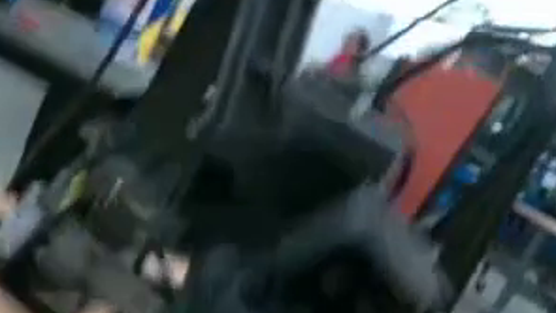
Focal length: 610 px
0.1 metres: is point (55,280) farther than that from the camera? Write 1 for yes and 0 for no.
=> 1
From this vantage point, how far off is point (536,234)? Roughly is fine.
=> 4.37 metres
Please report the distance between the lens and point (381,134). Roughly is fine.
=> 0.27 metres
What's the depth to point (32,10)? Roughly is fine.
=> 1.17 metres
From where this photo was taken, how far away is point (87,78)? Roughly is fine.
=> 0.99 metres
